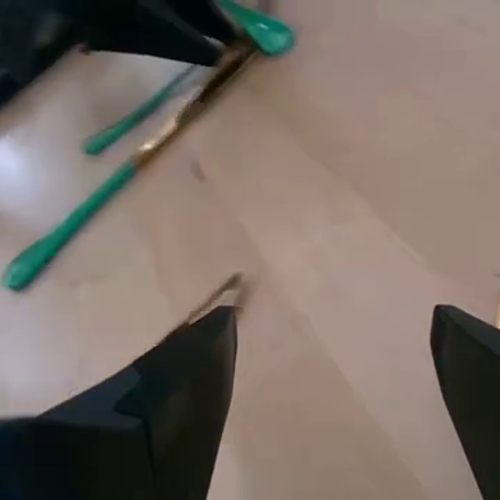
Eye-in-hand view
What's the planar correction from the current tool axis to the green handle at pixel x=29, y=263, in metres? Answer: left 0.17 m; down 0.04 m
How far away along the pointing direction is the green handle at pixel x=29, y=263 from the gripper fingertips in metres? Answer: ~0.15 m
